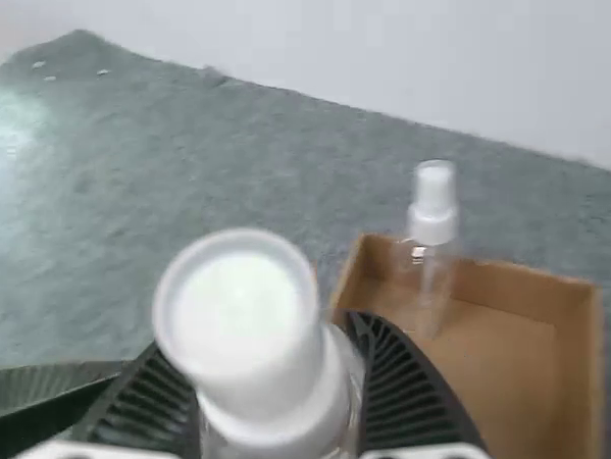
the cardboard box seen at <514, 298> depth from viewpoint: 38.8 cm
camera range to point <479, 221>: 47.1 cm
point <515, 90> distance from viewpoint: 50.5 cm
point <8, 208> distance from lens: 52.2 cm
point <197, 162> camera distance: 54.4 cm
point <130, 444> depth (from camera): 8.1 cm
